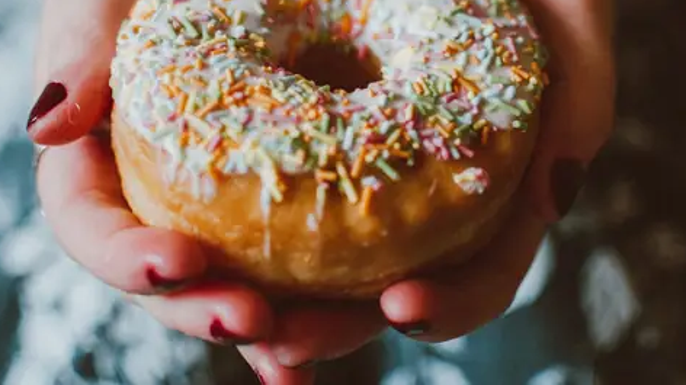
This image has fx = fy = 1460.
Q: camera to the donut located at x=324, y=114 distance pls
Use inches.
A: Depth: 12.4 inches.
